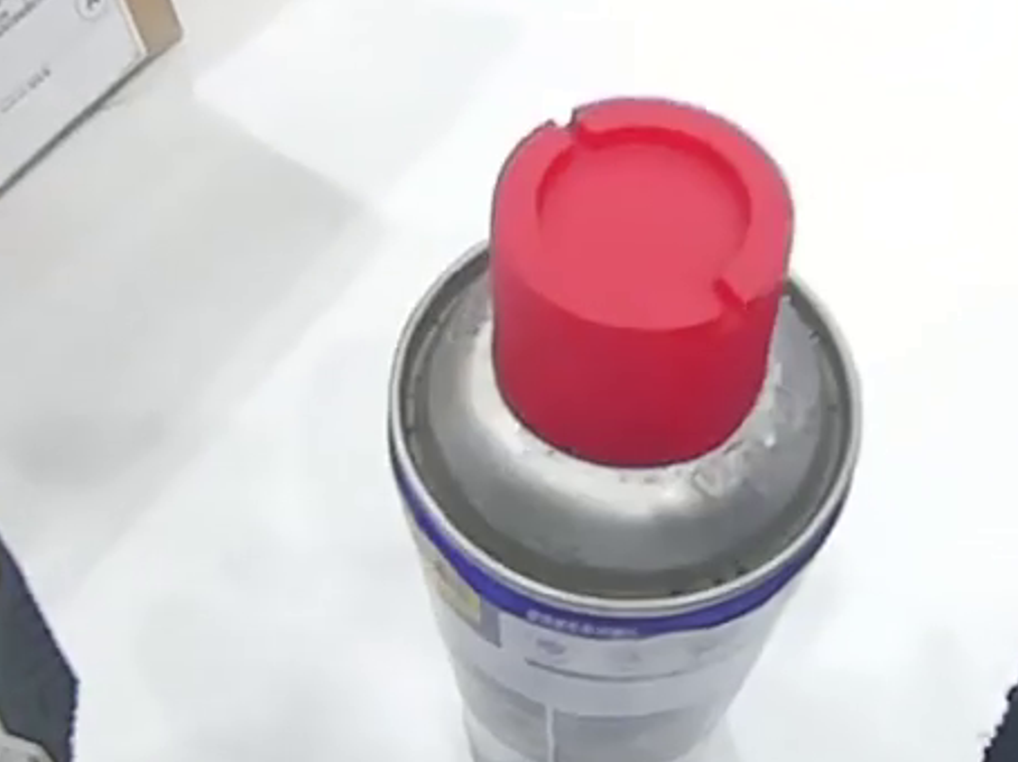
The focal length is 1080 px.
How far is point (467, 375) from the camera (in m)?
0.139
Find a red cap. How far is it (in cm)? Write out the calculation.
Location: (642, 270)
Endpoints: (641, 99), (641, 467)
Apparent span = 467 − 99 = 368 px
Real span ≈ 4.2 cm
Distance = focal length × real span ÷ apparent span = 1080 × 4.2 ÷ 368 = 12.3 cm
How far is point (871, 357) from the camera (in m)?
0.332
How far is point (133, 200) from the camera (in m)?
0.361
